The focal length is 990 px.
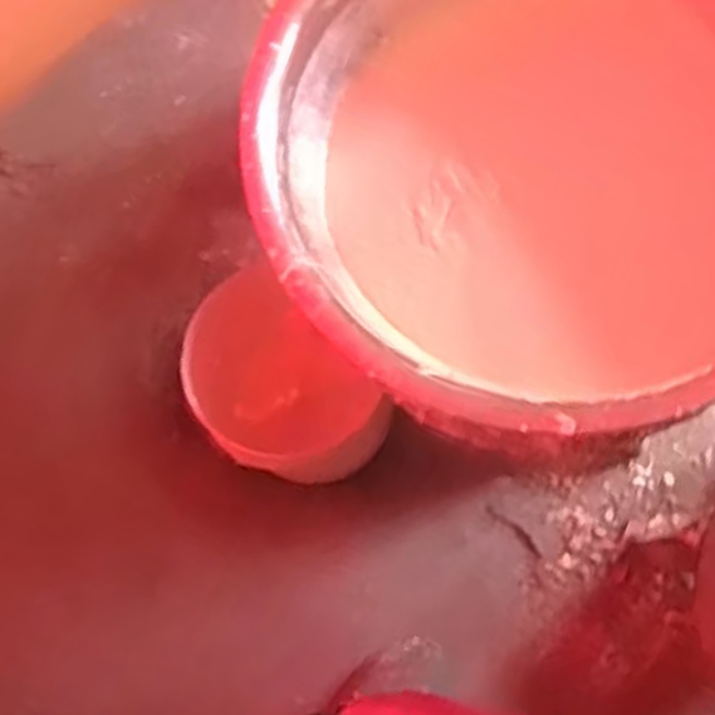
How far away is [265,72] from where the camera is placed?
33.09 inches

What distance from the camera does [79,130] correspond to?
1.570m

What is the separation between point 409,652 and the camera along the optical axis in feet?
4.413

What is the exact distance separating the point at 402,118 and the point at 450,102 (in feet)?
0.166

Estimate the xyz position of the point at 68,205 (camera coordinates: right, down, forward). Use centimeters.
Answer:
(-44.1, -23.6, 153.7)

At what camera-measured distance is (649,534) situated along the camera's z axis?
1.359m

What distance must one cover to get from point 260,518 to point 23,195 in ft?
2.013

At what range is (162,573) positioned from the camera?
1.451 metres

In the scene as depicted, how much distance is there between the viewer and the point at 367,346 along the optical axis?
0.777 meters

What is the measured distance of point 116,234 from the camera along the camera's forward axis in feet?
4.996

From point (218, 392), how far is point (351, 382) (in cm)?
16.4

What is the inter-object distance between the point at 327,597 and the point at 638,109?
80.6cm

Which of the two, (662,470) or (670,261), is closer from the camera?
(670,261)

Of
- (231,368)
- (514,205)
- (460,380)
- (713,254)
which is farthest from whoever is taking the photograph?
(231,368)

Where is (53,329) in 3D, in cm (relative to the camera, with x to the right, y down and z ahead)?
(-44.0, -4.4, 148.0)

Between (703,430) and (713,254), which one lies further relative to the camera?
(703,430)

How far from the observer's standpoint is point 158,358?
1.493 metres

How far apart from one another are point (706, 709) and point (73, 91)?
1.284 m

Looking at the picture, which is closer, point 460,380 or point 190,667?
point 460,380

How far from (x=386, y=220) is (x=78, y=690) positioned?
2.799 ft

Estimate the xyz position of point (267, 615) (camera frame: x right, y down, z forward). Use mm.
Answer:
(-122, 350, 1420)

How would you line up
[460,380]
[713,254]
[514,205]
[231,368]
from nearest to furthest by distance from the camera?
[460,380], [713,254], [514,205], [231,368]

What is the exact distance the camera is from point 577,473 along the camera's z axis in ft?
4.539
